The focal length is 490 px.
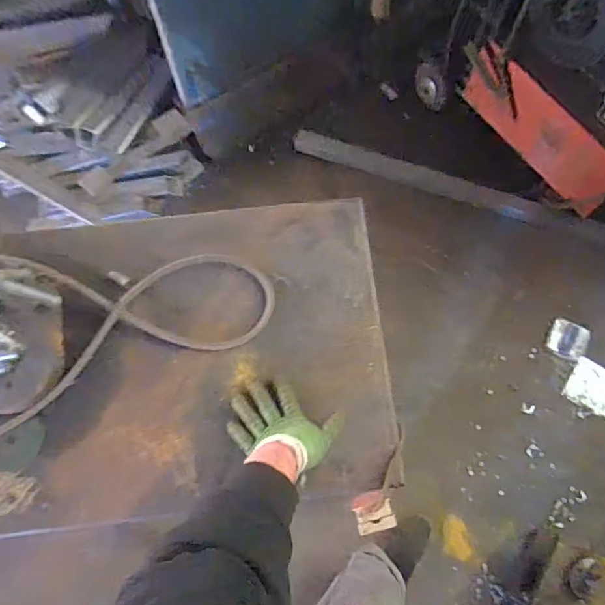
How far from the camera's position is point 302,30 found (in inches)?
59.46

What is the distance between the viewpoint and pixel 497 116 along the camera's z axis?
1.524 meters

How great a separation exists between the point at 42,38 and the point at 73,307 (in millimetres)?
1098

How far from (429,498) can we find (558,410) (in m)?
0.465

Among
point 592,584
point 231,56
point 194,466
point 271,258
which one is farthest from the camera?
point 231,56

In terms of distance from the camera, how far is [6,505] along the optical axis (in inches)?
27.25

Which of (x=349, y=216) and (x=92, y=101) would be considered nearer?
(x=349, y=216)

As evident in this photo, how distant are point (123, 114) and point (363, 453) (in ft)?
4.029

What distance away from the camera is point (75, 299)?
30.35 inches

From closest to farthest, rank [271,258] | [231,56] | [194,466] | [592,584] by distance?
[194,466] < [271,258] < [592,584] < [231,56]

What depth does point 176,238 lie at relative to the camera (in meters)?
0.812

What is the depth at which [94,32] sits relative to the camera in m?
1.542

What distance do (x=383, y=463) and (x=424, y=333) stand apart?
0.764m

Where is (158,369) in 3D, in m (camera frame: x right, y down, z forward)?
(-0.220, 0.111, 0.759)

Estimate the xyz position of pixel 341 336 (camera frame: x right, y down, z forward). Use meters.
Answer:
(0.064, 0.060, 0.772)

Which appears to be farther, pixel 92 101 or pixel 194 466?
pixel 92 101

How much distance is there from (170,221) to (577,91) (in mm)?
1142

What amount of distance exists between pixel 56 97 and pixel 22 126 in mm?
126

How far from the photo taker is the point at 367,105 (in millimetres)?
1674

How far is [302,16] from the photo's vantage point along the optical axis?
1.486 metres

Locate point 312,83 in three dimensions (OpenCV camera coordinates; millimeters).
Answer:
(37, -655, 1599)

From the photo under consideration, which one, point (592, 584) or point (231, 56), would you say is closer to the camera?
point (592, 584)

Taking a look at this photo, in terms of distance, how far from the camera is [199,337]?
0.775 metres
